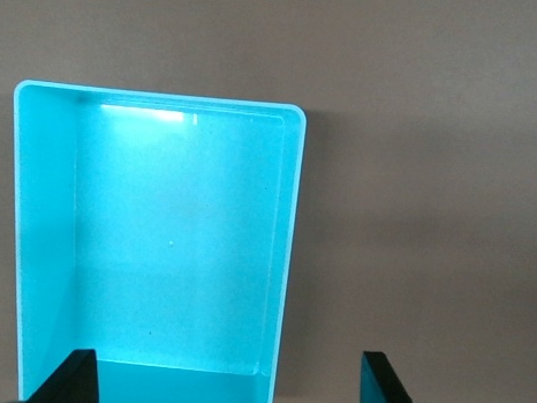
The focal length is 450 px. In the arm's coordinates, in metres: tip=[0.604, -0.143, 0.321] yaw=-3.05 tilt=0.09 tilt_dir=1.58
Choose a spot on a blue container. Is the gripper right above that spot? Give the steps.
Blue container: pixel (157, 199)
Where the gripper would land: (249, 212)
Error right in the image ~ -0.099 m
Error up in the image ~ 0.017 m
Image right, in the arm's axes = (cos(yaw), sin(yaw)) = (cos(-3.05), sin(-3.05)) = (-0.996, -0.091)
Image up, in the arm's axes = (-sin(yaw), cos(yaw)) = (0.091, -0.996)
Move = error right * image right + error up * image up = -0.099 * (-0.996, -0.091) + 0.017 * (0.091, -0.996) = (0.100, -0.008) m
Goal = tip + move = (0.604, -0.143) + (0.100, -0.008) = (0.704, -0.151) m
Length of the move = sqrt(0.100**2 + (-0.008)**2) = 0.100 m
Lined up (within 0.02 m)? 0.100 >= 0.02, so no
